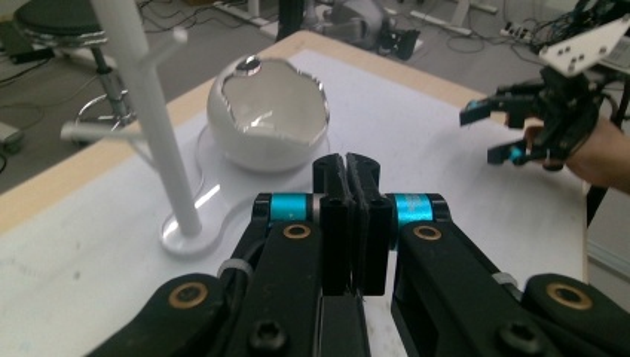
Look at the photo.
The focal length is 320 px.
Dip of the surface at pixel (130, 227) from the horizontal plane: 0°
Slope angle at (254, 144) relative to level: 83°
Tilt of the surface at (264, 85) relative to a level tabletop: 81°
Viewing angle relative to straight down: 43°
